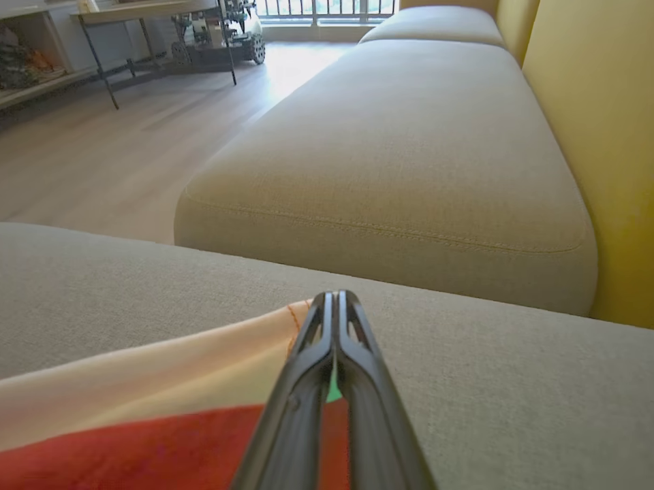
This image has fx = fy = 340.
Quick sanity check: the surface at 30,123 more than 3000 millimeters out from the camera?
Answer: No
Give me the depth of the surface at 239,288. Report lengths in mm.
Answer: Approx. 248 millimeters
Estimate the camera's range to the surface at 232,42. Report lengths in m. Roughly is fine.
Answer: Approx. 2.64 meters
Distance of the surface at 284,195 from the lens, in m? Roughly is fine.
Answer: Approx. 0.42 meters
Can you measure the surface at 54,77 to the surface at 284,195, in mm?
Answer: Approx. 2466 millimeters
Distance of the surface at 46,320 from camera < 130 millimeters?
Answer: No
